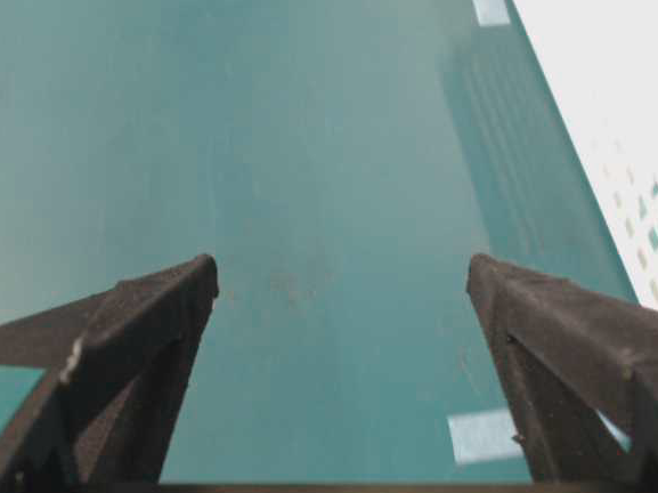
[request] How distant is the spot at pixel (148, 166) from the spot at pixel (115, 219)?
a) 1.7 cm
b) 0.8 cm
c) 3.3 cm
d) 0.4 cm
[reply] c
[request] Quick one: the spot at pixel (628, 332) nearer the lens than the spot at pixel (148, 166)?
a) Yes
b) No
[reply] a
[request] Which of the two, the spot at pixel (106, 354) or the spot at pixel (303, 126), is further from the camera?
a) the spot at pixel (106, 354)
b) the spot at pixel (303, 126)
[reply] b
[request] Let me check the distance from the spot at pixel (303, 126) to the spot at pixel (628, 332).
a) 8.9 cm
b) 28.8 cm
c) 13.2 cm
d) 19.5 cm
[reply] b
[request] What's the range from the camera to the spot at pixel (446, 281)?
a) 32.9 cm
b) 8.4 cm
c) 16.6 cm
[reply] a
[request] What distance separates the spot at pixel (263, 271) from the camera?
a) 33.0 cm
b) 16.6 cm
[reply] a
[request] Checking: how far is the spot at pixel (115, 219) from my camera right now?
a) 75.2 cm
b) 15.6 cm
c) 34.3 cm
[reply] c
